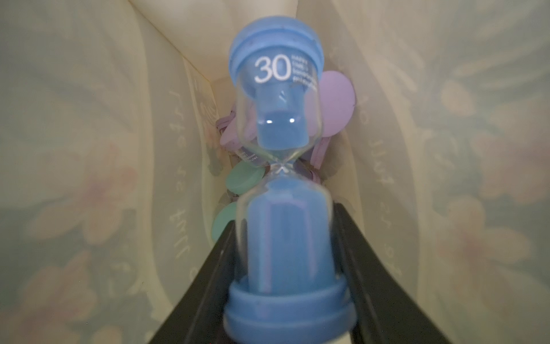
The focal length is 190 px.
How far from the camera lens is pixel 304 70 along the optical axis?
8.5 cm

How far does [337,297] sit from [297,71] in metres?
0.083

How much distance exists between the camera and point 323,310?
0.062 meters

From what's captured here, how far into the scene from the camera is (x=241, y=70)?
8.7 centimetres

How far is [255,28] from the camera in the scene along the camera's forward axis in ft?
0.274

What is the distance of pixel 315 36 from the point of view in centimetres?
9.1

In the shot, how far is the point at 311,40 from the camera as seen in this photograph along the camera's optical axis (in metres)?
0.088

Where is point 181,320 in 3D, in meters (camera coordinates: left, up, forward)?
(0.026, -0.040, 0.053)

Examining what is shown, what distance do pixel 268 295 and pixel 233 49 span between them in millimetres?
97

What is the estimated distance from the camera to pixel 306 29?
0.086 m

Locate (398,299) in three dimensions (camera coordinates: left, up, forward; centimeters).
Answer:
(-3.5, -3.6, 5.4)

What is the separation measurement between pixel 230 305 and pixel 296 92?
0.082 meters

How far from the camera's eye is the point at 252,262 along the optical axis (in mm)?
72

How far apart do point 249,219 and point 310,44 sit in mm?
78

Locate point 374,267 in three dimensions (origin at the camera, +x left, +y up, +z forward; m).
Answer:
(-0.032, -0.031, 0.063)

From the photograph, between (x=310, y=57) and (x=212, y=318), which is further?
(x=310, y=57)

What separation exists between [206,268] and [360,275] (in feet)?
0.170

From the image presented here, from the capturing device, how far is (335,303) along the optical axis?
0.065 metres

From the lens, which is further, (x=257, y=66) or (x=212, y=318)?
(x=257, y=66)

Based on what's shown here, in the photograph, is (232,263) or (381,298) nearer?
(381,298)

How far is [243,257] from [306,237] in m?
0.026
